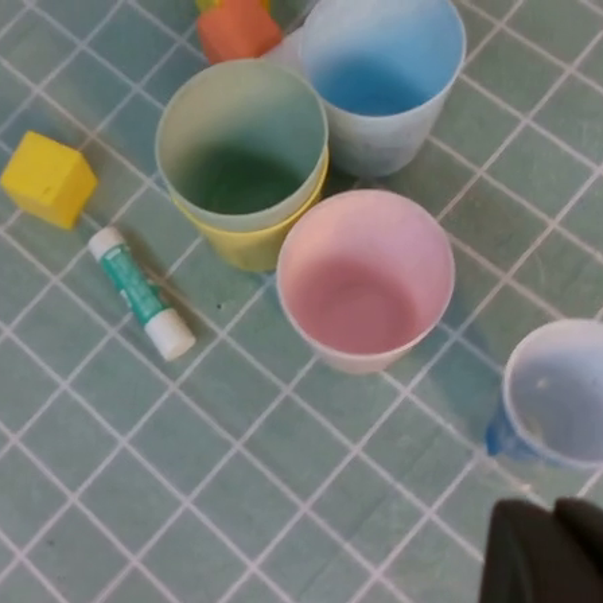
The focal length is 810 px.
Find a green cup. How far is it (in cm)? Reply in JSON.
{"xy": [241, 137], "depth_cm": 41.3}
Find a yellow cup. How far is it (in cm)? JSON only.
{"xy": [246, 249], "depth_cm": 41.1}
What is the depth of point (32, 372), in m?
0.447
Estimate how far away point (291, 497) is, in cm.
41.2
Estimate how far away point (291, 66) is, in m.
0.434
